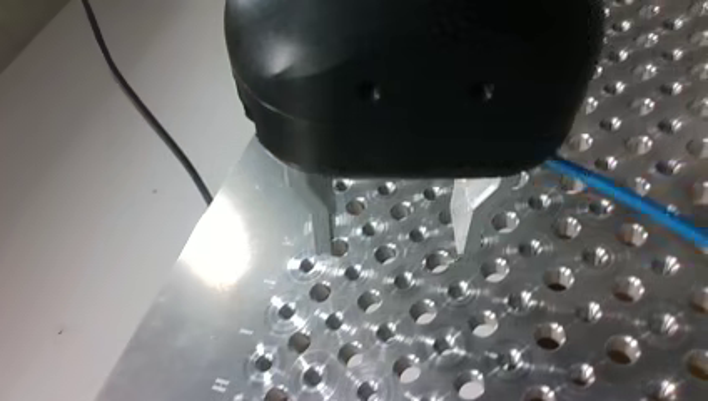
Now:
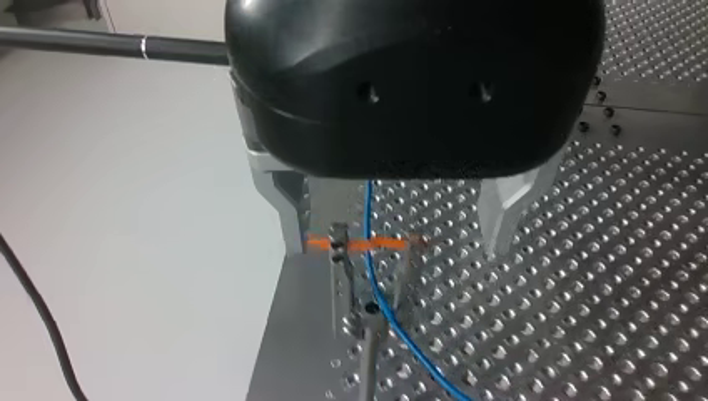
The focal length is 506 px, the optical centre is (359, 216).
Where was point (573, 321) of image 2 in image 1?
out of view
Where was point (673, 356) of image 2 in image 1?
out of view
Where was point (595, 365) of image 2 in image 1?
out of view
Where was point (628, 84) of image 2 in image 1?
out of view
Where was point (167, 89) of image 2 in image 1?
out of view
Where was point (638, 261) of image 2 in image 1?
out of view
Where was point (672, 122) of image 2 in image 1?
out of view
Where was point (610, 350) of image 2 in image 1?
out of view
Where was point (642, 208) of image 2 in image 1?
out of view
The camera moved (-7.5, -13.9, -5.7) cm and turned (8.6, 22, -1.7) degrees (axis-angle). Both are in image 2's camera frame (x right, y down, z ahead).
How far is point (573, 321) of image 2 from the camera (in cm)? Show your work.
Same point in image 1: out of view, so can't triangulate
Depth ≈ 34.5 cm
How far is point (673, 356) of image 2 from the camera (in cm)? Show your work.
Same point in image 1: out of view, so can't triangulate
Depth ≈ 32.9 cm
